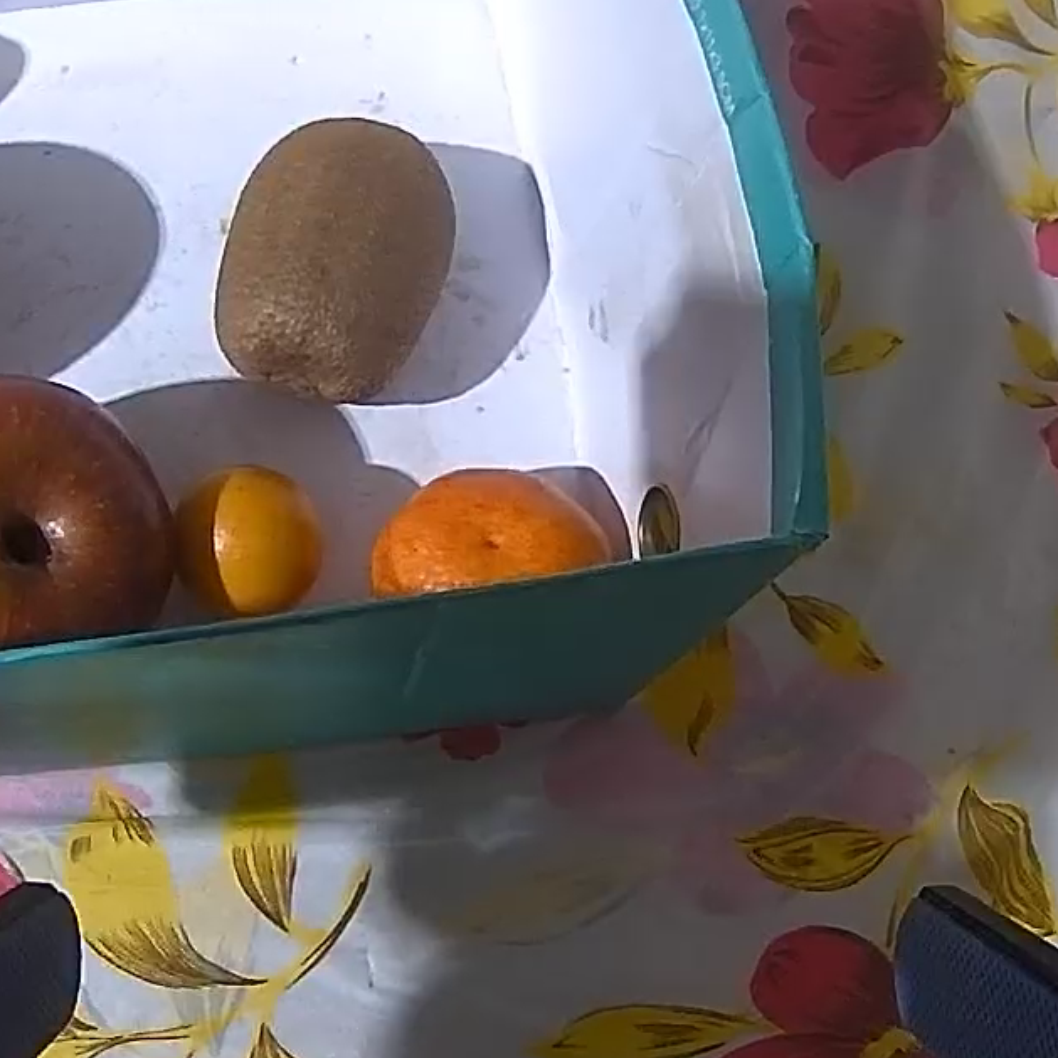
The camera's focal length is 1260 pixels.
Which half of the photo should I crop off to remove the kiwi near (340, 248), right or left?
left

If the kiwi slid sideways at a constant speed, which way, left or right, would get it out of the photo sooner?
left

